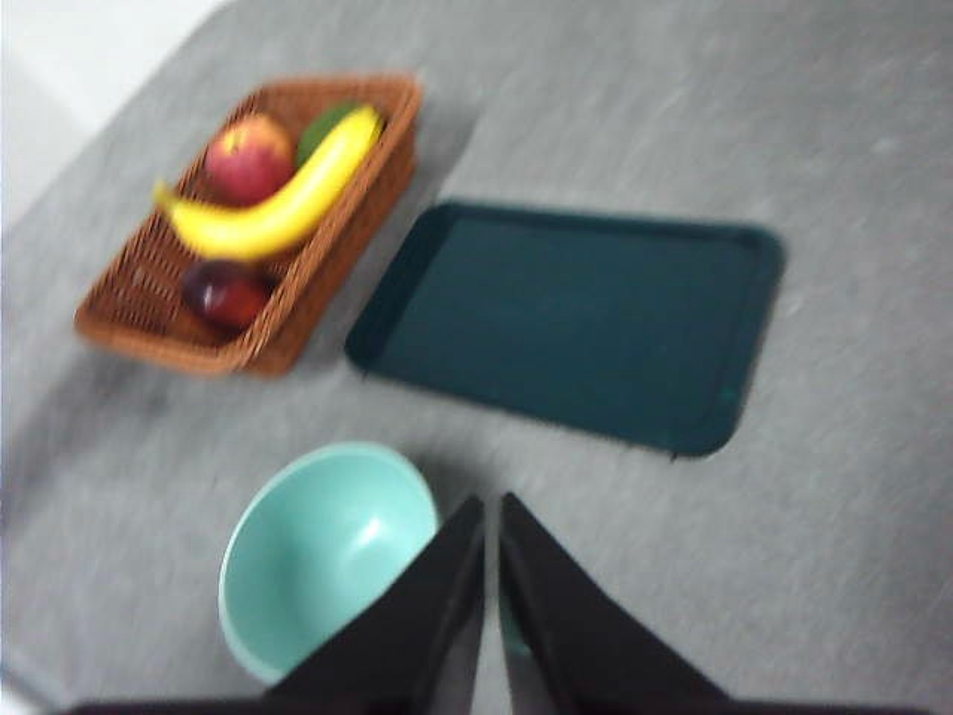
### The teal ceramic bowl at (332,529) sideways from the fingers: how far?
Around 9.2 cm to the left.

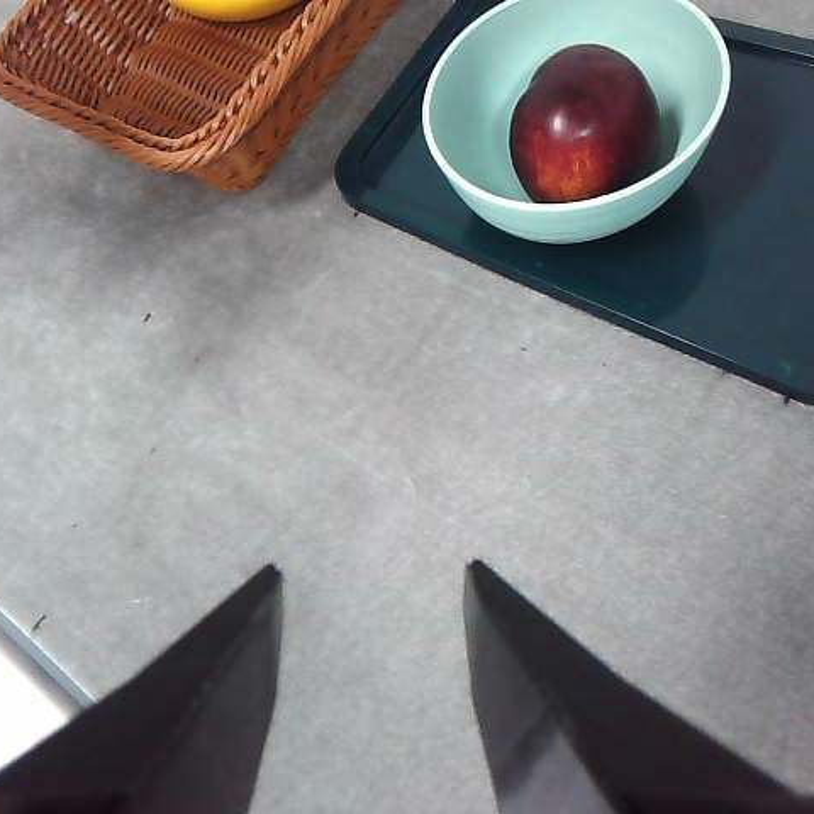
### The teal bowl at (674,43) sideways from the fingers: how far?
Around 12.8 cm to the right.

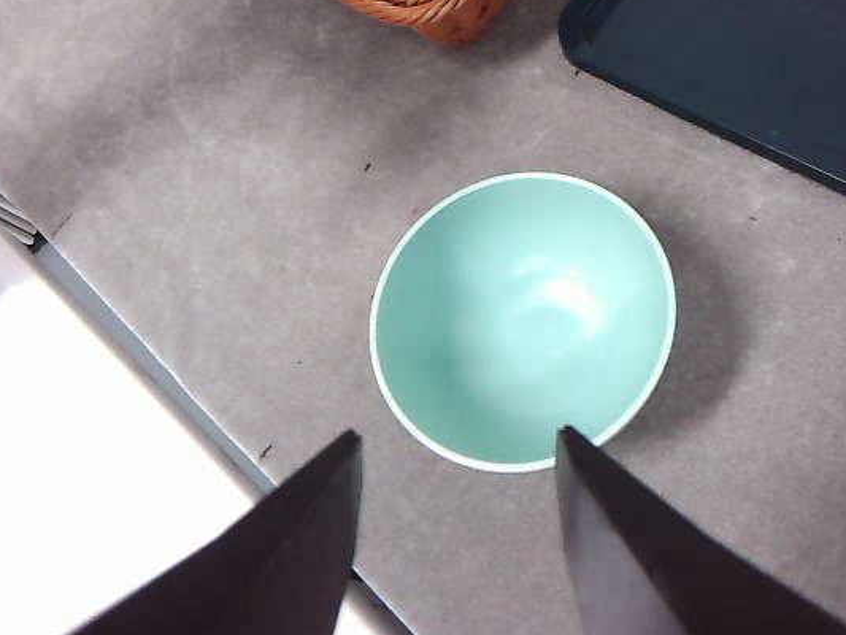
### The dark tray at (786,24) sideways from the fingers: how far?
Around 15.6 cm to the right.

